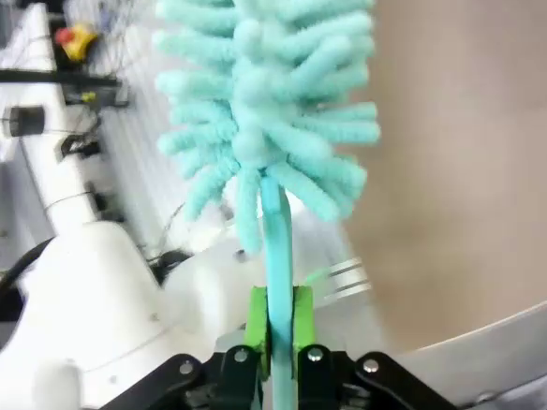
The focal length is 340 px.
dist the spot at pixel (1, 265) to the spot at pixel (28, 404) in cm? 68.5 centimeters
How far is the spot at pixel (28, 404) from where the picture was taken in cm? 21.2 centimeters
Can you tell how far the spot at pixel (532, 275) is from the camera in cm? 31.3 centimeters
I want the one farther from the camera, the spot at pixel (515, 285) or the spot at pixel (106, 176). The spot at pixel (106, 176)
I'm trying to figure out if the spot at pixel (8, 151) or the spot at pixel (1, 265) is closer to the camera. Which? The spot at pixel (1, 265)
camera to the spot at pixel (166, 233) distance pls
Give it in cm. 70.9 centimeters
